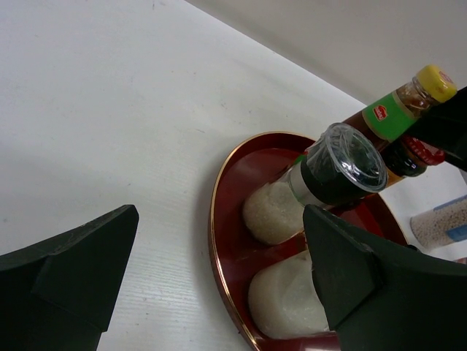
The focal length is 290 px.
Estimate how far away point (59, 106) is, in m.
0.269
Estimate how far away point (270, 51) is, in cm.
53.0
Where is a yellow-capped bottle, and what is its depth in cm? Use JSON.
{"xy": [383, 121], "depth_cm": 25.5}
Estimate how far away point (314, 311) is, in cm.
21.3
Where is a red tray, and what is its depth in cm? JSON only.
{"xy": [238, 256], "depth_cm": 27.9}
